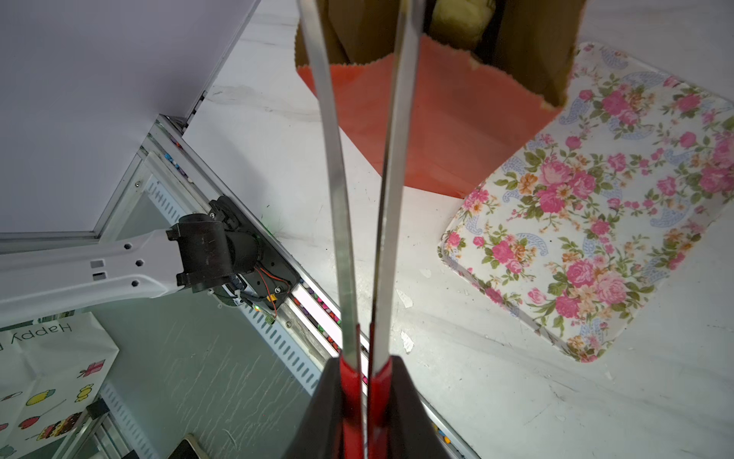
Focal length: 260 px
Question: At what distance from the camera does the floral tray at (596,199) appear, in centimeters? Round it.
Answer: Around 30 centimeters.

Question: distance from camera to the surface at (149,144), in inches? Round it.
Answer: Around 20 inches.

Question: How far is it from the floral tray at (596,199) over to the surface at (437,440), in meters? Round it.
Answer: Around 0.36 meters.

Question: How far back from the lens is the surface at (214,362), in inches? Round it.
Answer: Around 18 inches.

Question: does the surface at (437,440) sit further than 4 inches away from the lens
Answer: No.

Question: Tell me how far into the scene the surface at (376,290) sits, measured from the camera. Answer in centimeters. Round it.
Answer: Around 9 centimeters.

